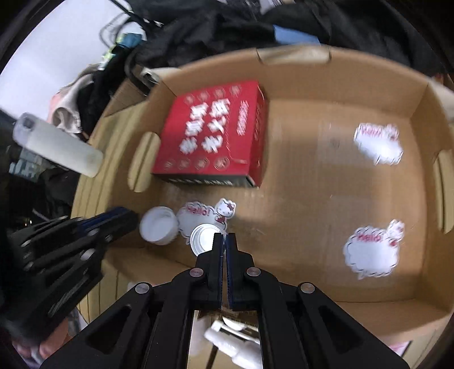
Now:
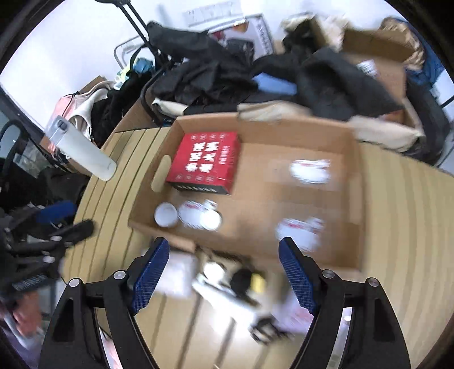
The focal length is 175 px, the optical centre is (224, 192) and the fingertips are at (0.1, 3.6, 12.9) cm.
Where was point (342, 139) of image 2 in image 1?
[415, 92]
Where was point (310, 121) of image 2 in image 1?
[368, 61]
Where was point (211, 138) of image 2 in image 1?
[217, 95]
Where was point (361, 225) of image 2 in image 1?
out of view
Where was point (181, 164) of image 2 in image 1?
[172, 143]
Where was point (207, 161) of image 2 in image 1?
[214, 133]
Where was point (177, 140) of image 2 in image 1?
[165, 108]
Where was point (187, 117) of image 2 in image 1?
[177, 71]
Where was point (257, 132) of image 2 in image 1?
[291, 79]
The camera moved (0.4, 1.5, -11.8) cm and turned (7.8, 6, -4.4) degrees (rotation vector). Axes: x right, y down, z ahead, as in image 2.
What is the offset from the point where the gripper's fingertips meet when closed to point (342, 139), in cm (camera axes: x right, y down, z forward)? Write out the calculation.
Same point in image 1: (415, 92)
Lens distortion: too large to triangulate
Depth by eye ≈ 22.0 cm
Right of the camera ≈ 18.7 cm
Down from the camera ≈ -8.4 cm
From the fingertips = (right, down, depth) − fingertips = (18.7, -8.4, 22.0) − (0.1, 3.6, 12.9) = (18.6, -12.0, 9.1) cm
Between the fingers? no
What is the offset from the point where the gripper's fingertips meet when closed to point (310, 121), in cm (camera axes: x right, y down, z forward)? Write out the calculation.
Same point in image 1: (368, 61)
Lens distortion: too large to triangulate
Depth by eye ≈ 21.9 cm
Right of the camera ≈ 12.7 cm
Down from the camera ≈ -10.5 cm
From the fingertips = (right, down, depth) − fingertips = (12.7, -10.5, 21.9) − (0.1, 3.6, 12.9) = (12.6, -14.1, 9.0) cm
Between the fingers? no
